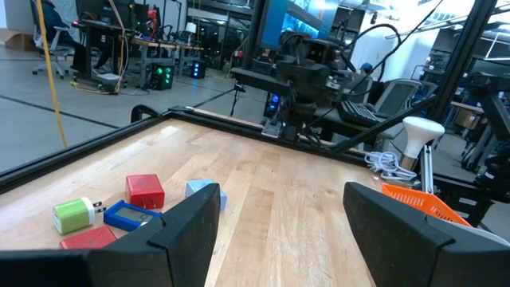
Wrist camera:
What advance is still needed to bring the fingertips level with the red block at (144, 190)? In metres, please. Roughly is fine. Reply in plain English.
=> The approach depth from the fingertips to the red block at (144, 190) is about 0.23 m.
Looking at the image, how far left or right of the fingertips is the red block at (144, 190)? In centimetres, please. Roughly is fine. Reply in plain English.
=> Lining my fingers up with the red block at (144, 190) takes a sideways move of 17 cm left.
